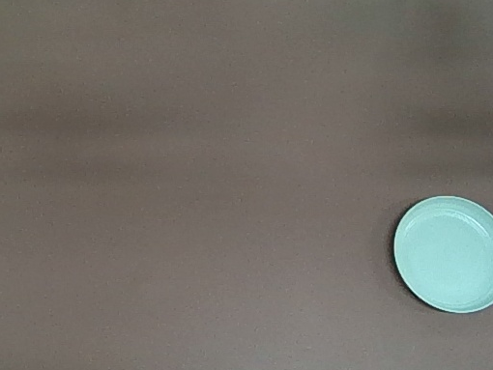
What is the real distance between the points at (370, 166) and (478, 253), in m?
0.229
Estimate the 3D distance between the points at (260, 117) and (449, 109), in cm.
34.5
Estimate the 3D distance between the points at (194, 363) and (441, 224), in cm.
48.3
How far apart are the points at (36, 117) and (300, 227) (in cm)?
51.2
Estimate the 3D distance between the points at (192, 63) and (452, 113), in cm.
48.5
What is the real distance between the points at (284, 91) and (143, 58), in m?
0.271
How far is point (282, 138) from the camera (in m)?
1.136
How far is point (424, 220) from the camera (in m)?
1.079
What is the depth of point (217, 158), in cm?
112.4
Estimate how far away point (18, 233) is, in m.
1.082
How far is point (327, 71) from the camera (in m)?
1.185
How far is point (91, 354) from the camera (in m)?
1.015
